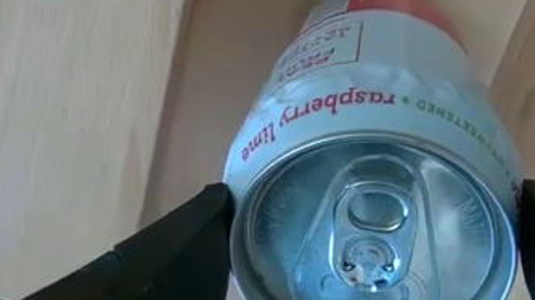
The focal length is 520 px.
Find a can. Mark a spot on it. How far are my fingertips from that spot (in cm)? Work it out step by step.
Where the fingertips would meet: pixel (375, 210), depth ≈ 11.0 cm
Can: pixel (371, 175), depth ≈ 9.7 cm
Forward = object depth - fingertip depth = 9.7 - 11.0 = -1.3 cm
Right of the fingertips ≈ -0.2 cm
Down from the fingertips ≈ -0.9 cm
Straight-line distance = √(forward² + right² + down²) = √((-1.3)² + (-0.2)² + (-0.9)²) = 1.6 cm
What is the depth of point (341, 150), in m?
0.096
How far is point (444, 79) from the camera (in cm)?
10.3
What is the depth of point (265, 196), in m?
0.100
